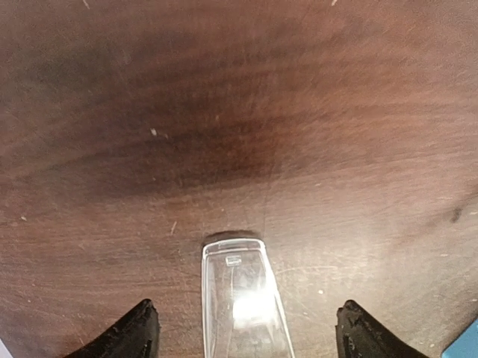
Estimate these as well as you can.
What's the horizontal offset of the cover at 243,298 from the tool tip in this view? Report lengths in meters. Leave out the unit. Positive means right.
Answer: -0.003
Determine the axial distance between the fingertips and the cover at 243,298. Report lengths in meters. Leave out the unit.
Answer: 0.052
